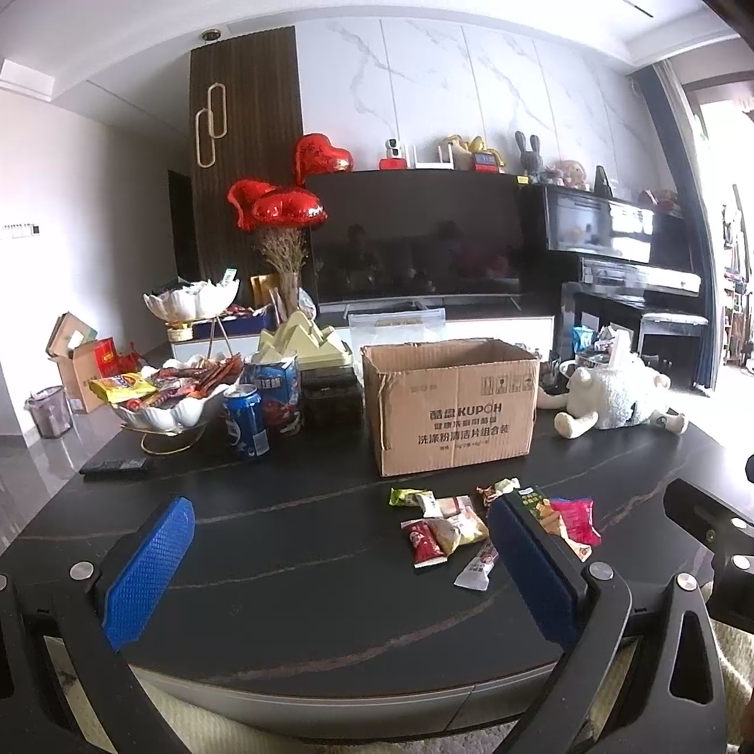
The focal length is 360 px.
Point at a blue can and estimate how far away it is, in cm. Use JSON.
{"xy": [243, 404], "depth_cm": 52.0}
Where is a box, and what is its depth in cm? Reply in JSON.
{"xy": [446, 404], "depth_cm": 43.8}
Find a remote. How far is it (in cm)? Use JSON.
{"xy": [95, 470], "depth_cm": 52.5}
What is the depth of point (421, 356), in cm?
56.1
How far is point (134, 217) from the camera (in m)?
2.666
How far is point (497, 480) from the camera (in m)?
0.447
